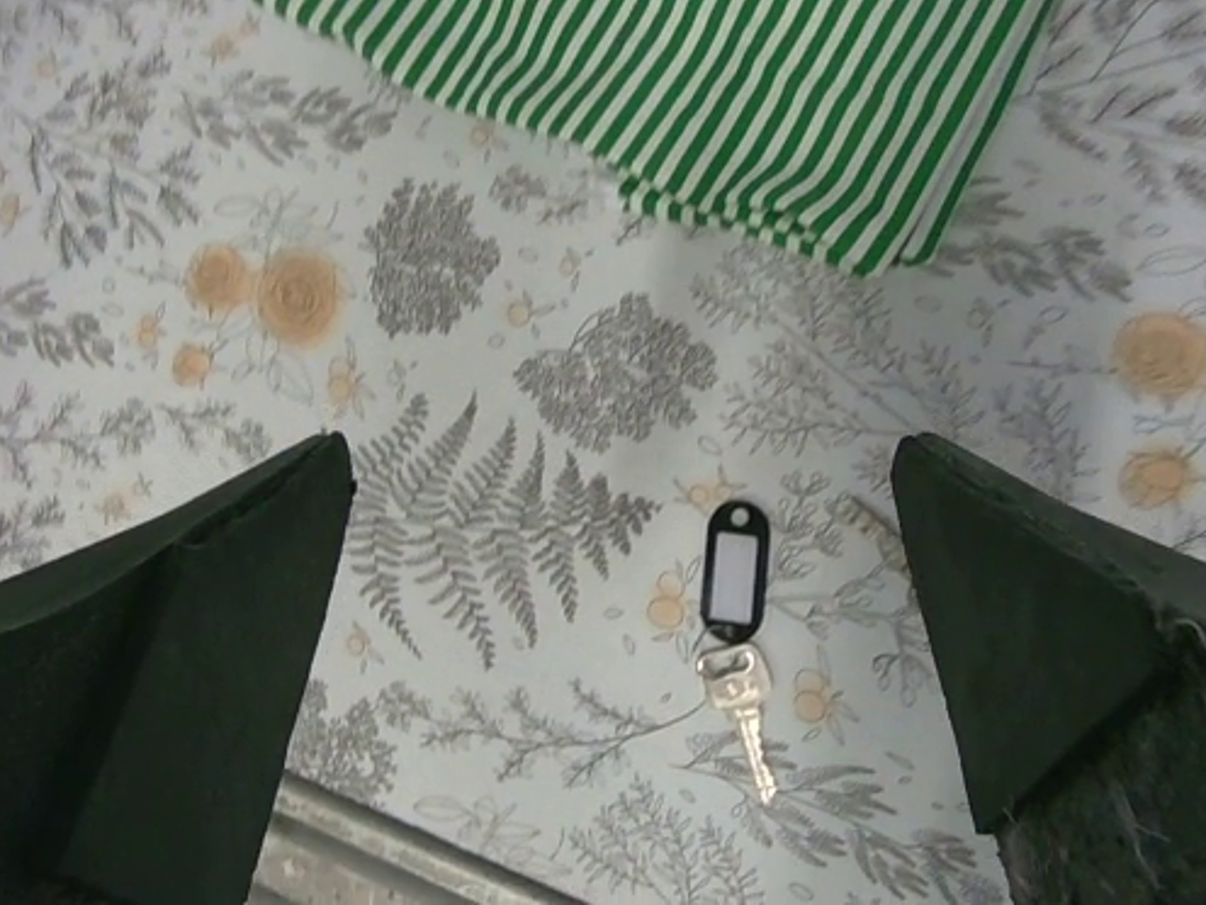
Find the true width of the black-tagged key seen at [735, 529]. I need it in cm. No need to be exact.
about 2 cm

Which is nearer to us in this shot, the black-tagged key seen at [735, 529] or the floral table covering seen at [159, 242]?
the black-tagged key

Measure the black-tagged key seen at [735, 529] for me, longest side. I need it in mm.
about 48 mm

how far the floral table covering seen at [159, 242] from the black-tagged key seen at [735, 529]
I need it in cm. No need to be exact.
about 27 cm

